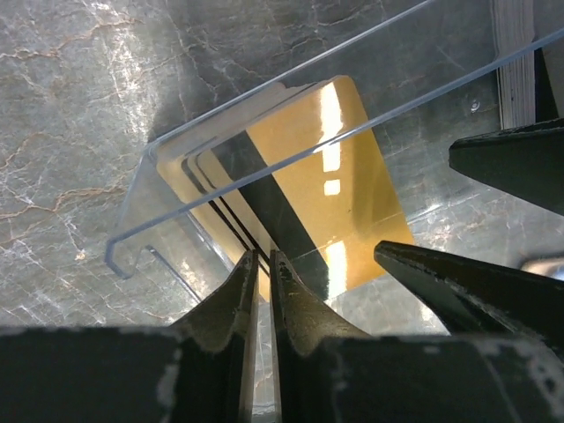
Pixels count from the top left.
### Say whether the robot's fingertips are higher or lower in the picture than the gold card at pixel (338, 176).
lower

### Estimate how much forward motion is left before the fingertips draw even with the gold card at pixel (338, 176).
1.3 cm

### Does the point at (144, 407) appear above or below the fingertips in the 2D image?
below

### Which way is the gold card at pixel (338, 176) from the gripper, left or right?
right

